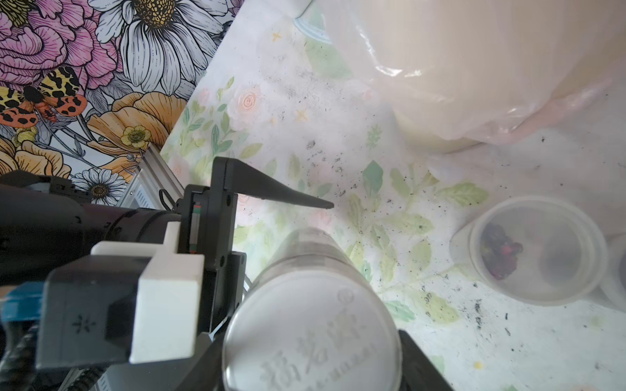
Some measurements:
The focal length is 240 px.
The spot at (134,159) sits 60.7 cm from the camera.
Between the spot at (45,294) and the spot at (427,161), the one closer to the camera is the spot at (45,294).
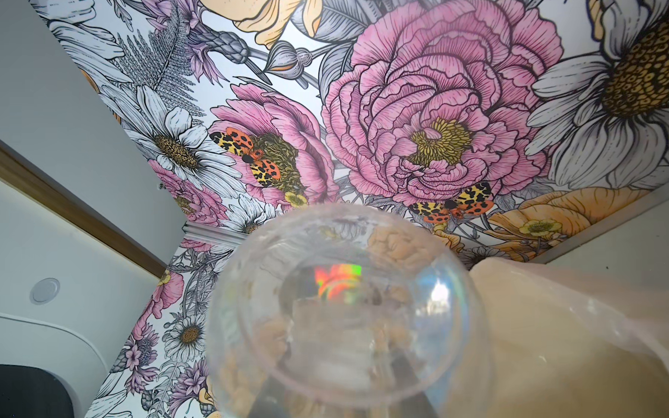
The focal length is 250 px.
The spot at (592,158) sits 35.3 cm from the camera.
Between the spot at (52,32) and the spot at (590,65), the one closer to the camera is the spot at (590,65).
